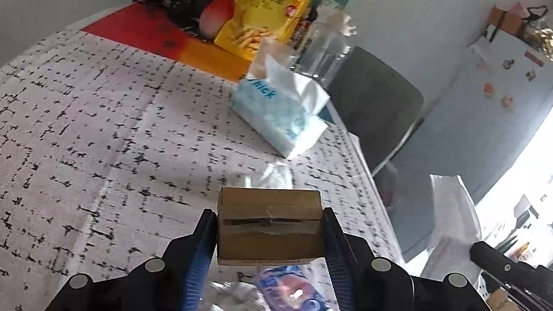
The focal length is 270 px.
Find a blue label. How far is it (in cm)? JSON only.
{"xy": [294, 297], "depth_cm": 21.3}
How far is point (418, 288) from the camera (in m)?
0.07
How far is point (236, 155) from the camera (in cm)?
36.2
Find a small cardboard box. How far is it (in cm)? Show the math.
Location: (269, 225)
Edge pixels: (270, 188), (270, 265)
Size in the image = 265 - 188 = 77 px
Real size ≈ 3.4 cm
Depth = focal length × real size / size in the image = 270 × 3.4 / 77 = 11.9 cm
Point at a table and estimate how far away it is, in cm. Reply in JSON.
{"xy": [48, 152], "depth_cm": 21.5}
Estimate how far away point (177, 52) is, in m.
0.53
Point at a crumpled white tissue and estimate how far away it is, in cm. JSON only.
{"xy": [266, 175], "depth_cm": 27.6}
